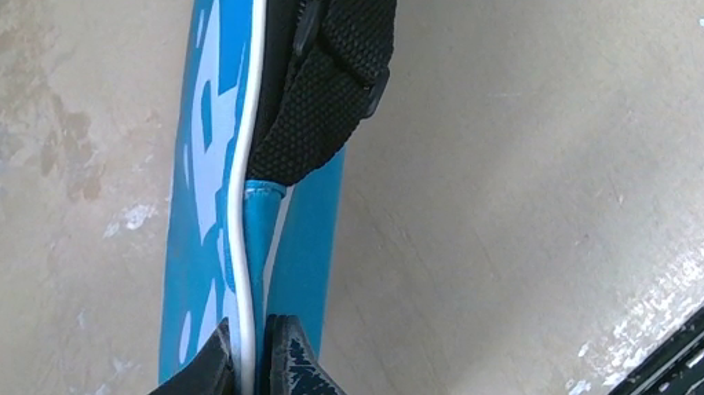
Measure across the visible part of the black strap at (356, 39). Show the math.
Real size ≈ 2.2 cm
Endpoints: (301, 20), (391, 52)
Size in pixels = √((391 − 301)² + (52 − 20)²) = 96 px
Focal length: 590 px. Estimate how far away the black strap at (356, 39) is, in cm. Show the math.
Depth = focal length × real size / size in pixels = 590 × 2.2 / 96 = 13.5 cm
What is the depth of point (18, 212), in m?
0.385
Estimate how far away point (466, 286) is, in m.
0.319
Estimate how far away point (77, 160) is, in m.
0.376
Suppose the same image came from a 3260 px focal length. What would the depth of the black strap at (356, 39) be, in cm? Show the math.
Depth = focal length × real size / size in pixels = 3260 × 2.2 / 96 = 74.7 cm
